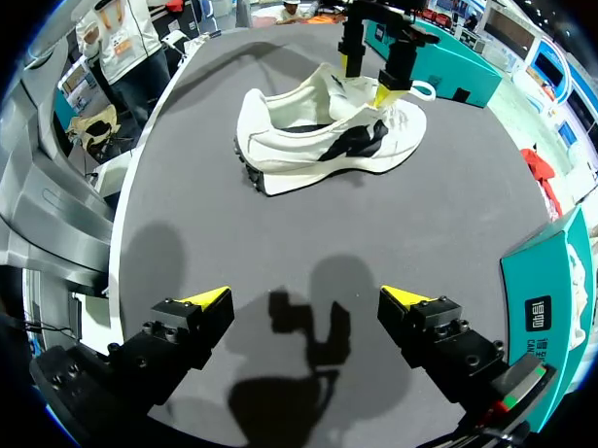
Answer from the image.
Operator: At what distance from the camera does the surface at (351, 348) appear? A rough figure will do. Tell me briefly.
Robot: Depth: 0.19 m.
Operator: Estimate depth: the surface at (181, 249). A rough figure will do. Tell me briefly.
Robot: Roughly 0.24 m from the viewpoint.
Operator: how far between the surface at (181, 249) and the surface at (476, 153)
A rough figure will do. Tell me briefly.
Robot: About 0.56 m apart.
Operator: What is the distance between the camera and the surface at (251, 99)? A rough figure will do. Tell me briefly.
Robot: Roughly 0.19 m.
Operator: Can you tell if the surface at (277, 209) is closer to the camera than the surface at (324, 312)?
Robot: Nope
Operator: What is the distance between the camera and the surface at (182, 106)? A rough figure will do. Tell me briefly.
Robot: Around 0.36 m.
